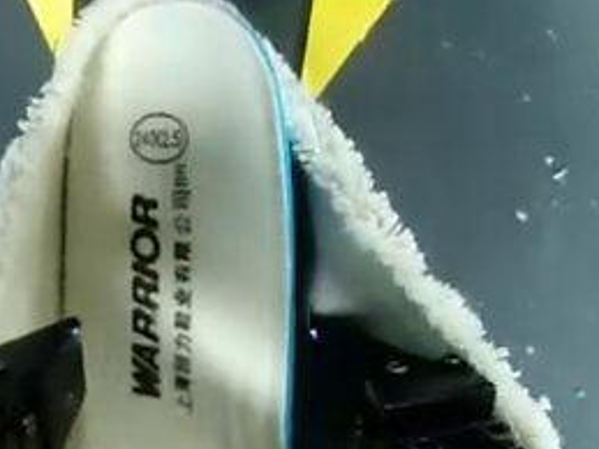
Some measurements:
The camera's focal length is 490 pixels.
depth order pixel 223,70 vs pixel 452,427 - farther:
Pixel 223,70
the insole at 181,283 / pixel 269,72 distance:
5 cm
pixel 28,431 camera distance:
7 cm
pixel 590,56 distance from viewpoint:
19 cm
the insole at 181,283 depth estimate:
10 cm
pixel 269,72 z-depth:
11 cm
